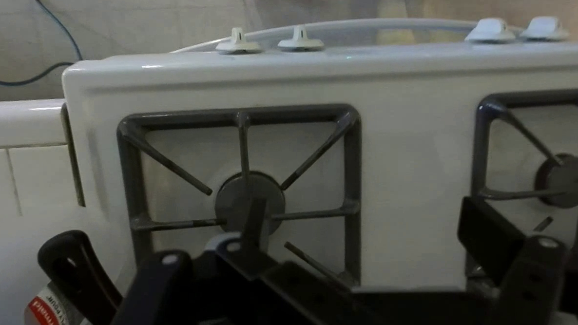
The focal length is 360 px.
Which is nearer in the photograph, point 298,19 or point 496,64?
point 496,64

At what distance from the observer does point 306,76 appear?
0.381 metres

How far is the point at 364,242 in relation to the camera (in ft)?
1.442

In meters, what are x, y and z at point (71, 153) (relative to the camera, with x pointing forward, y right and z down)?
(0.387, -0.230, -0.009)

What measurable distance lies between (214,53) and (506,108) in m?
0.339

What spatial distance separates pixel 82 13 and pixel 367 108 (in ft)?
3.863

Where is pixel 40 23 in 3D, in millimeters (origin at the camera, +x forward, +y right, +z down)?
(1188, -804, -452)

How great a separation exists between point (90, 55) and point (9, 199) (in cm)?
99.1

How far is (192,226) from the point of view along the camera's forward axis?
0.420 m

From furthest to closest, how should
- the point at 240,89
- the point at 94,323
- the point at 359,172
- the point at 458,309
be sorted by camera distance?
the point at 359,172 > the point at 240,89 > the point at 94,323 > the point at 458,309

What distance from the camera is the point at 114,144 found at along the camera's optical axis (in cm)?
38.8

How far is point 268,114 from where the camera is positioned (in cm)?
38.7

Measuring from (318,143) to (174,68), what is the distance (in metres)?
0.174

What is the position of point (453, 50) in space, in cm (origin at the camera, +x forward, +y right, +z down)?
(40.3, 18.7, -12.7)

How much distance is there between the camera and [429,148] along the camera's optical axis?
16.45 inches

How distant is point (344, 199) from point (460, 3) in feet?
3.898

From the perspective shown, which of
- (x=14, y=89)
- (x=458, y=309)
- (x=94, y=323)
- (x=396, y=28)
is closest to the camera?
(x=458, y=309)

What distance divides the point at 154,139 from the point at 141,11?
98.9 centimetres

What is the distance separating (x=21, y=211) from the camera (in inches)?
15.40

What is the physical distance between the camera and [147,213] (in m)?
0.415

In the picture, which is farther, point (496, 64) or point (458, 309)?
point (496, 64)

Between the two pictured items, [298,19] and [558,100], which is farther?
[298,19]

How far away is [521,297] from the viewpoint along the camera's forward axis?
8.3 centimetres
